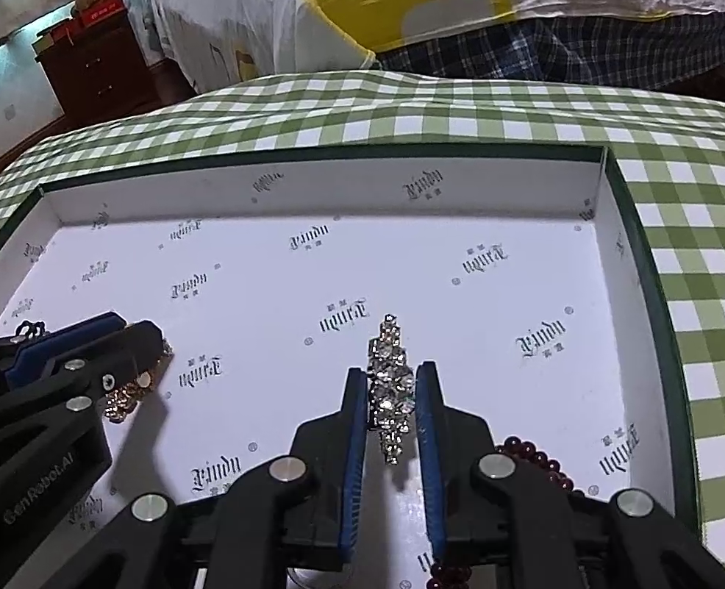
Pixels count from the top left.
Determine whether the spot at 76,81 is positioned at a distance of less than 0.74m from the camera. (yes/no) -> No
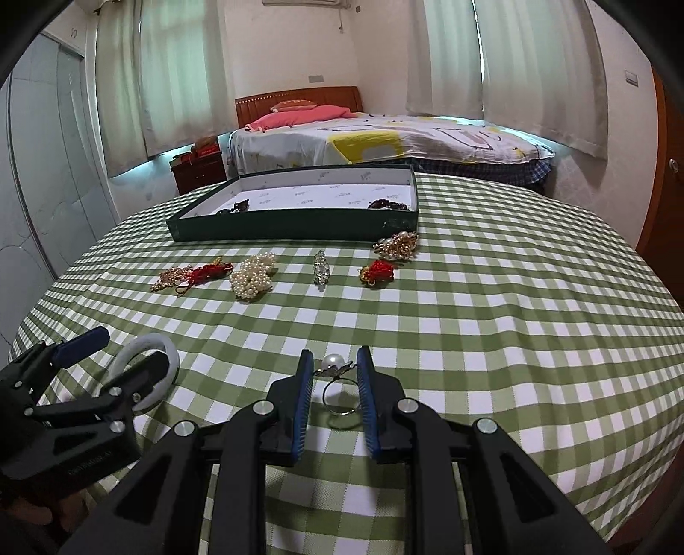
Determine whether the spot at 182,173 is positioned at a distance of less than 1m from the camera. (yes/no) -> No
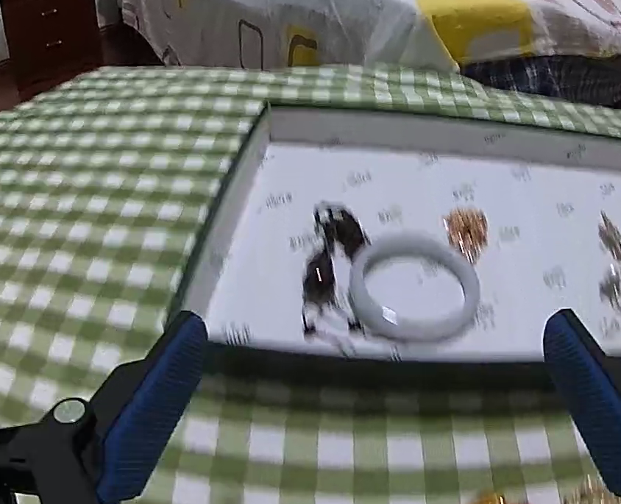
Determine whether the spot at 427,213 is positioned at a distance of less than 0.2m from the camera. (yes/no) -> No
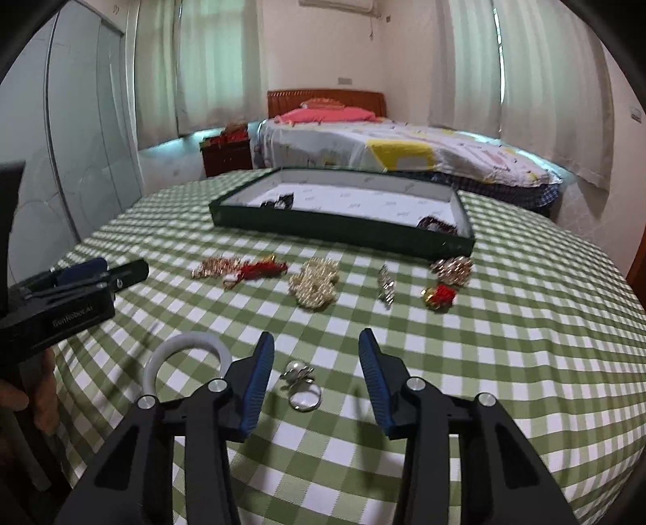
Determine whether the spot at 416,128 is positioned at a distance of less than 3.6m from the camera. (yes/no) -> Yes
